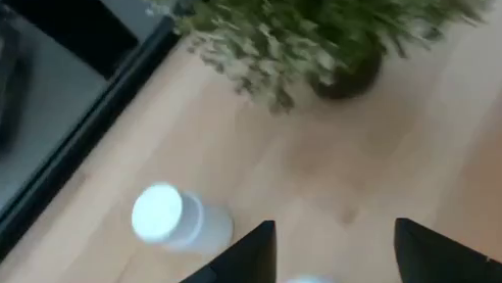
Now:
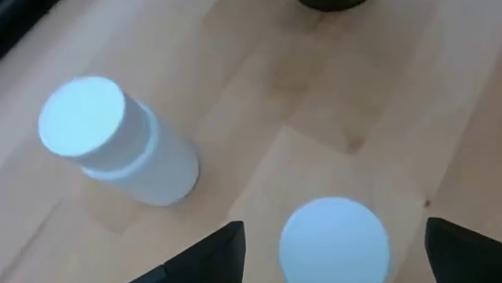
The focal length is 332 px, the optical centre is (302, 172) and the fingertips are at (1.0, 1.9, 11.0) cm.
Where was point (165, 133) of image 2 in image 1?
[208, 211]
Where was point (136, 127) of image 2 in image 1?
[188, 216]
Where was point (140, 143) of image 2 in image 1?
[192, 224]
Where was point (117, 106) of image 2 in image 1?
[178, 205]
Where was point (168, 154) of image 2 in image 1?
[211, 226]
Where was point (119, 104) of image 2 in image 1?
[179, 203]
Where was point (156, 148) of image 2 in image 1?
[202, 225]
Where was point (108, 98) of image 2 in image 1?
[171, 199]
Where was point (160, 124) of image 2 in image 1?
[204, 206]
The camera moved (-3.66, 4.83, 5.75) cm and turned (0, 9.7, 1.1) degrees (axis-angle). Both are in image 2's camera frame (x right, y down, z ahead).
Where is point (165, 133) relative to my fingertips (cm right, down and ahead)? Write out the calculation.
Match in image 1: (208, 211)
Lens distortion: small
Without the rotation = (208, 211) rotated by (0, -9.7, -1.1) degrees = (144, 216)
Parallax in y = 216 - 133 = 83 px
Pixels from centre = 216 - 172 = 44 px
Depth = (focal length · move down - pixels from centre · move ahead) / parallax = (332 · 4.83 - 44 · 5.75) / 83 = (1603.56 - 253) / 83 = 1350.56 / 83 = 16.3 cm
Right of the camera = (x - centre x) · depth / focal length = (165 - 302) · 16.3 / 332 = -6.7 cm
Down from the camera = (y - centre y) · depth / focal length = (133 - 172) · 16.3 / 332 = -1.9 cm
Offset = (right, down, depth) - fingertips = (-6.7, -1.9, 16.3) - (1.0, 1.9, 11.0) = (-7.7, -3.8, 5.3) cm
If I closed now, would that point be between the fingertips? no
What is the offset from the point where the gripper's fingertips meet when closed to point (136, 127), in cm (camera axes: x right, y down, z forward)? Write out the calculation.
Match in image 1: (188, 216)
Lens distortion: small
Without the rotation = (188, 216) rotated by (0, -9.7, -1.1) degrees = (122, 222)
Parallax in y = 222 - 127 = 95 px
Pixels from centre = 222 - 172 = 50 px
Depth = (focal length · move down - pixels from centre · move ahead) / parallax = (332 · 4.83 - 50 · 5.75) / 95 = (1603.56 - 287.5) / 95 = 1316.06 / 95 = 13.9 cm
Right of the camera = (x - centre x) · depth / focal length = (136 - 302) · 13.9 / 332 = -7.0 cm
Down from the camera = (y - centre y) · depth / focal length = (127 - 172) · 13.9 / 332 = -1.9 cm
Offset = (right, down, depth) - fingertips = (-7.0, -1.9, 13.9) - (1.0, 1.9, 11.0) = (-8.0, -3.8, 2.9) cm
If I closed now, would that point be between the fingertips? no
